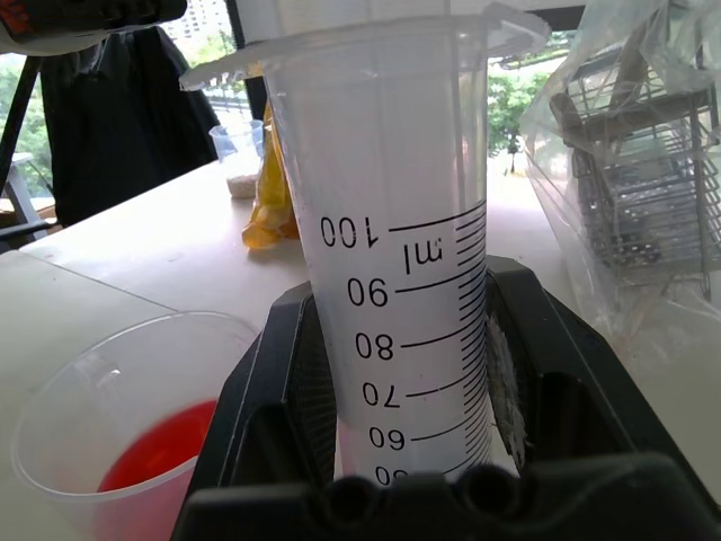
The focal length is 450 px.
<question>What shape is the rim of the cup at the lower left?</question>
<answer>The rim of the cup is round.</answer>
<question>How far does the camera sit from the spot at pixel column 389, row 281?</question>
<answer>about 7.0 centimetres</answer>
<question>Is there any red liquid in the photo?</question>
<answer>Yes, there is some red liquid at the lower left.</answer>
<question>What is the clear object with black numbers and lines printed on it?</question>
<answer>It is a plastic measuring container marked in millilitres.</answer>
